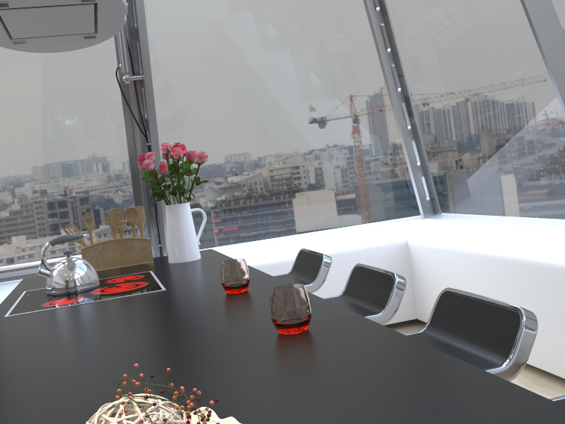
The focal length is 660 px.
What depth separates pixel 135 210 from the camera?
134 inches

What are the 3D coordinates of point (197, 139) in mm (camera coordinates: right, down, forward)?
(-604, -511, 4667)

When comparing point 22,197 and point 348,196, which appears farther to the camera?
point 348,196

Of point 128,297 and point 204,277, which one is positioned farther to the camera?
point 204,277

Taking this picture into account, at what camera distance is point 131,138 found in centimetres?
451

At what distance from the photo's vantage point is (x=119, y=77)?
4.36 metres

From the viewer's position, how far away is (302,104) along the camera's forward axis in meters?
4.83

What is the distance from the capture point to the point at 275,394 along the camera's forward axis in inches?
44.2

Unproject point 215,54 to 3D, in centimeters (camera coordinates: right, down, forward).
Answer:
(-46, -109, 452)

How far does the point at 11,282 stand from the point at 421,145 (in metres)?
3.14

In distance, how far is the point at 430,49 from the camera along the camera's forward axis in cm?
444

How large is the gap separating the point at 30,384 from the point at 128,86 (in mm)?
3289

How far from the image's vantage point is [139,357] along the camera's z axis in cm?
149

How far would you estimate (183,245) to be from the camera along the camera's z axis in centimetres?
320

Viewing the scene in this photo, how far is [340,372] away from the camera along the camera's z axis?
1.20 m

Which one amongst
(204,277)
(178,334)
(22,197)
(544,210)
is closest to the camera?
(178,334)

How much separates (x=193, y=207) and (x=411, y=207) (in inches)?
69.7

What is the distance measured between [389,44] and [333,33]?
1.38 feet

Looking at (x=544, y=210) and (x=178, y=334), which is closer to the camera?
(x=178, y=334)

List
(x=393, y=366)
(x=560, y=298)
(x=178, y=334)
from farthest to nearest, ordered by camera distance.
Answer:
(x=560, y=298)
(x=178, y=334)
(x=393, y=366)

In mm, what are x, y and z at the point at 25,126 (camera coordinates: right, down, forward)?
(-1693, -563, 4301)

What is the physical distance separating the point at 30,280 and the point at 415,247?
2.60m

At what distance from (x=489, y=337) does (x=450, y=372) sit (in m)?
0.49
